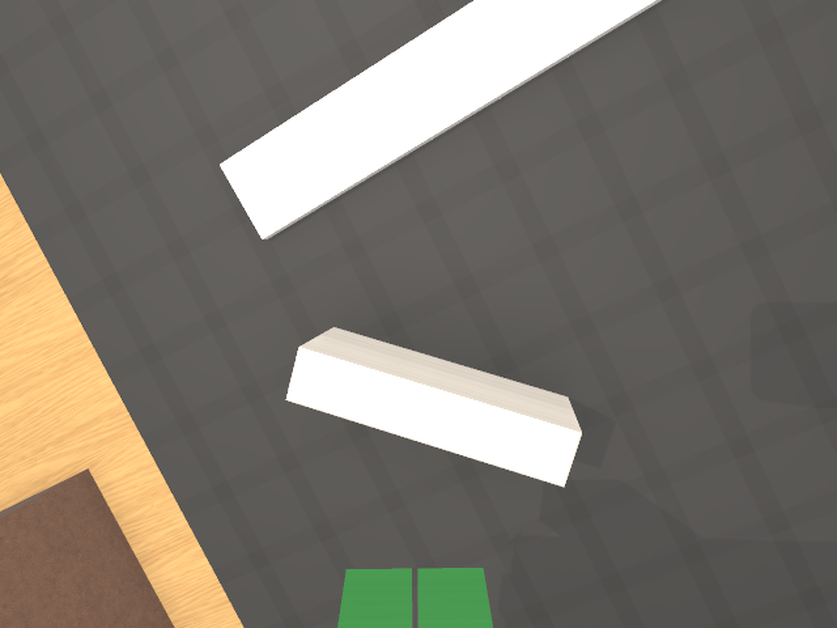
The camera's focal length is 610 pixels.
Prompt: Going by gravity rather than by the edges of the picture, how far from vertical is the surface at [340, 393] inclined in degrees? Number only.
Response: 90

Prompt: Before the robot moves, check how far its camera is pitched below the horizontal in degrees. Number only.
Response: 79

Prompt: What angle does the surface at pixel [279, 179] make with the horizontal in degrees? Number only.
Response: 0

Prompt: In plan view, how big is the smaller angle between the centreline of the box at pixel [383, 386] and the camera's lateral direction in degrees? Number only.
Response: 15

